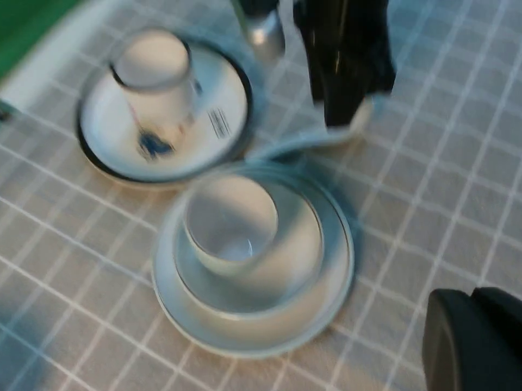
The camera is 42.7 centimeters above the table.
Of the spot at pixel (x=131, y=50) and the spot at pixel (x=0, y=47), the spot at pixel (x=0, y=47) is lower.
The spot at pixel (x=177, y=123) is 1.8 centimeters above the table.
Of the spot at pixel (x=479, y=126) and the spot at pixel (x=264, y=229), the spot at pixel (x=479, y=126) is lower.
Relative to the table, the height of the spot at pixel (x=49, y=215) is 0.0 centimeters.
